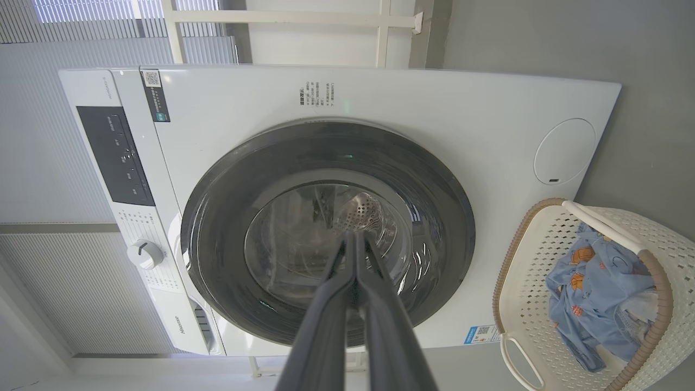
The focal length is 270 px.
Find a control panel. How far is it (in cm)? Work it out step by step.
Pixel: (116, 157)
Opposite edges: (99, 106), (132, 204)
Span in the image = √((132 - 99)² + (204 - 106)²) = 103 px
Physical span ≈ 14.6 cm
Depth = focal length · physical span / span in the image = 270 · 14.6 / 103 = 38.3 cm
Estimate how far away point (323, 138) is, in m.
0.33
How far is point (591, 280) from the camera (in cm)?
34.1
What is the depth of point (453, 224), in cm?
39.9
